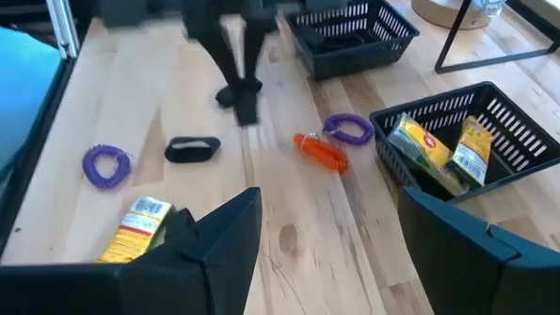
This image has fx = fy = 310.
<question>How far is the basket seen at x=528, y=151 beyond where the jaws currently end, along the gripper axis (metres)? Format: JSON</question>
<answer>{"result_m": 0.193}</answer>
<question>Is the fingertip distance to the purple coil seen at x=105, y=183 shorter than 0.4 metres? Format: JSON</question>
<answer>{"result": true}</answer>
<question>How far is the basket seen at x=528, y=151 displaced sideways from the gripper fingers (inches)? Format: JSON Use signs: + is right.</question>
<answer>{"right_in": 8.5}</answer>
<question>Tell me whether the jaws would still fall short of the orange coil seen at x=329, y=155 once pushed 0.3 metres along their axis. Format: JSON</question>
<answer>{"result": false}</answer>
